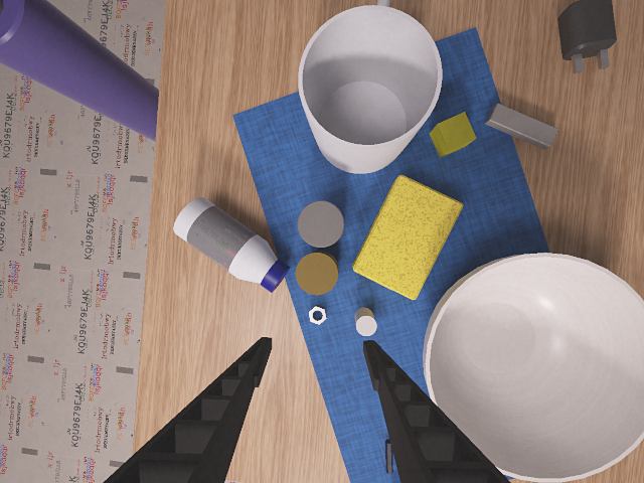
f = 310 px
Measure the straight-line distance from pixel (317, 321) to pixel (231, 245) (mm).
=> 111 millimeters
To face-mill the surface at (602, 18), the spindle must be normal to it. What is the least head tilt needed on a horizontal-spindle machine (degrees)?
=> 90 deg
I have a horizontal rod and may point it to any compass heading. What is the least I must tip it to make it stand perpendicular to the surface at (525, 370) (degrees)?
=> 75 deg
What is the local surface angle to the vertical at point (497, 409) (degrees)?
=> 42 deg
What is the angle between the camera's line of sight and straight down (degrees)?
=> 4 deg
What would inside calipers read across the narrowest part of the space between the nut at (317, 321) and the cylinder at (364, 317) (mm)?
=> 28 millimeters
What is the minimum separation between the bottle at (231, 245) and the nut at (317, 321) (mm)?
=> 40 millimeters
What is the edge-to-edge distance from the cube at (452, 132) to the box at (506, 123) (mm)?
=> 25 millimeters
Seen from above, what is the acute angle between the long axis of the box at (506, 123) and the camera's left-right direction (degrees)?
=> 25 deg
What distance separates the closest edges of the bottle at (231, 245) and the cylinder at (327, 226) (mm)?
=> 31 millimeters
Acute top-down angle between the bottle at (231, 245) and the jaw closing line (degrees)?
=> 33 deg
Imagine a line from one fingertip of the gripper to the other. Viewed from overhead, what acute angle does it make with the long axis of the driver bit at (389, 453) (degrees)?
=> 86 deg
